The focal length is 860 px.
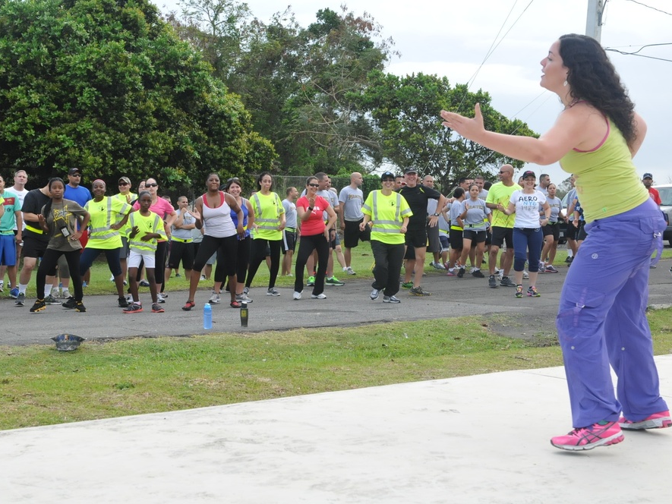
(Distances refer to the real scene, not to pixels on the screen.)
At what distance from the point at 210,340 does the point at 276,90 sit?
1476 inches

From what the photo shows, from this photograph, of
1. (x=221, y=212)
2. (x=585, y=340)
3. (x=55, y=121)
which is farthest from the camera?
(x=55, y=121)

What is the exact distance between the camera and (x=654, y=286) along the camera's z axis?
14934mm

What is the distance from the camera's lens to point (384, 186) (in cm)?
1280

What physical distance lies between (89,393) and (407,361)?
2.78 metres

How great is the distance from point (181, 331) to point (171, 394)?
11.4ft

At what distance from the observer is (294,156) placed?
44103 millimetres

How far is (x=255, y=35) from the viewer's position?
145 feet

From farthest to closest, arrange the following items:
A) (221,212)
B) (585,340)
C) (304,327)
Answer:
(221,212)
(304,327)
(585,340)

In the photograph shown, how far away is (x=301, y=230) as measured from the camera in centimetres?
1302

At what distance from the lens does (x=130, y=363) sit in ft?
24.5

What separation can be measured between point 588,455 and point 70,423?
8.84ft

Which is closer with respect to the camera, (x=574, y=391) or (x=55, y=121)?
(x=574, y=391)

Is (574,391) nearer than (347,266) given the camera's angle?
Yes

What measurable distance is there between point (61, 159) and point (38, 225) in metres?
10.0

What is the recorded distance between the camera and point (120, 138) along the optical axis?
74.0 ft

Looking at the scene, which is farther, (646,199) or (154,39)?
(154,39)

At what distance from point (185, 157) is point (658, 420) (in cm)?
2145

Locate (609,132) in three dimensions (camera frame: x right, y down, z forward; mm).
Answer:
(1350, -591, 4278)

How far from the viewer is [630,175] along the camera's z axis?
172 inches

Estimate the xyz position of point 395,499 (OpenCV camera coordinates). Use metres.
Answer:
(0.23, 0.97, 3.36)

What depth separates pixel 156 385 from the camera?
5.97 meters

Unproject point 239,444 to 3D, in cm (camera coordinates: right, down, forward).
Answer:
(-47, 93, 418)
